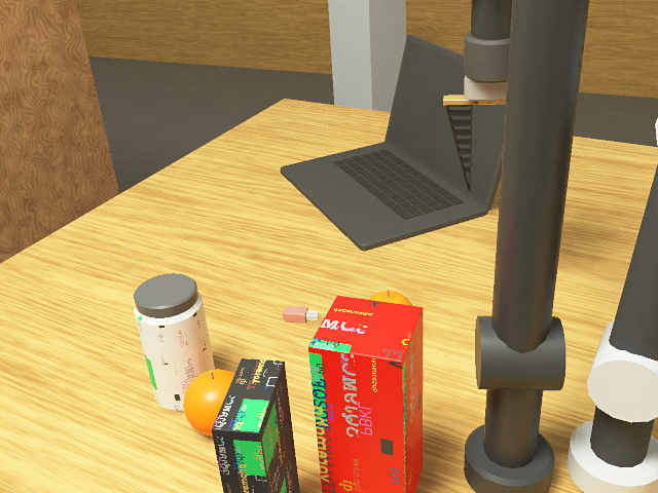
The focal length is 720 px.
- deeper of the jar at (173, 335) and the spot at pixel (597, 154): the spot at pixel (597, 154)
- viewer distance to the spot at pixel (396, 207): 1.16 m
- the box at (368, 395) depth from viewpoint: 0.58 m
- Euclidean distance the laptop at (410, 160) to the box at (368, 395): 0.80 m
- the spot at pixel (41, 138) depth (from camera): 1.72 m
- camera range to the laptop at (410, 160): 1.32 m
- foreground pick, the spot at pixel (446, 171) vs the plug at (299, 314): the plug at (299, 314)
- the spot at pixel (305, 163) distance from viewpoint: 1.34 m
